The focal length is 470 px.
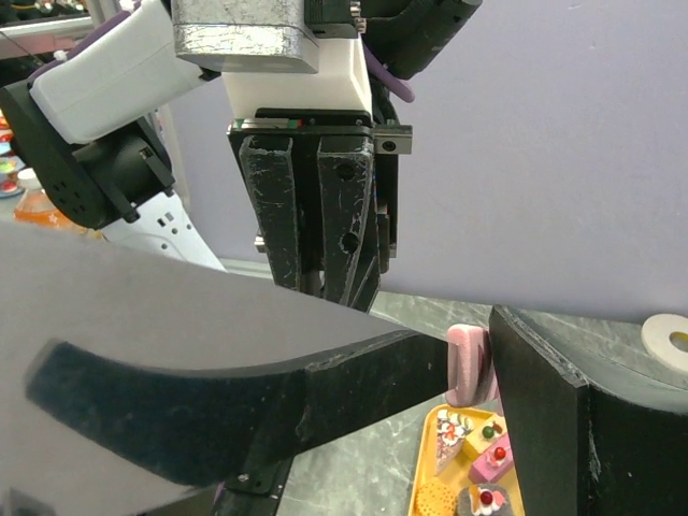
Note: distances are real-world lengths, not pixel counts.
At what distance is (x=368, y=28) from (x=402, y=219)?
0.516 m

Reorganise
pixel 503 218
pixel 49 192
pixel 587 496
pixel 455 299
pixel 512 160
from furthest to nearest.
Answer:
pixel 455 299
pixel 503 218
pixel 512 160
pixel 49 192
pixel 587 496

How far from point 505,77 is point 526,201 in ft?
0.612

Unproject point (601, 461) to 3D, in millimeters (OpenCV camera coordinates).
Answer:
(36, 29, 62)

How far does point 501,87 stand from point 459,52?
0.232 feet

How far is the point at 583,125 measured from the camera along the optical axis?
0.579 m

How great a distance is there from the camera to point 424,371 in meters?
0.102

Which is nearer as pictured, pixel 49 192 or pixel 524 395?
pixel 524 395

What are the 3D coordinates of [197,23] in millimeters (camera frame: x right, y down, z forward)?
(-45, -73, 148)

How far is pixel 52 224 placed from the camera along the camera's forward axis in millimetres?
743

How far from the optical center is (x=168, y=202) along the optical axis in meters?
0.464

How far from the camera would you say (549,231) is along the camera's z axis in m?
0.689

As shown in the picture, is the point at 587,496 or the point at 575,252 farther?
the point at 575,252

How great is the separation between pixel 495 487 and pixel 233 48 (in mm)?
511

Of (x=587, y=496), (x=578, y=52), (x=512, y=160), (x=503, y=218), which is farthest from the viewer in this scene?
(x=503, y=218)

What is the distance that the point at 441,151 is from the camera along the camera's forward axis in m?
0.648

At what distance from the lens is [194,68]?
0.305m

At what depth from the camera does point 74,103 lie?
1.205ft

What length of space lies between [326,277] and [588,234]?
603 mm

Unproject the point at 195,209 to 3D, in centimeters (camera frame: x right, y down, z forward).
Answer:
(-25.7, -8.6, 84.2)

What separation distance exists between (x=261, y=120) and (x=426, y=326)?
59.3cm

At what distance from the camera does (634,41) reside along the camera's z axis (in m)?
0.506
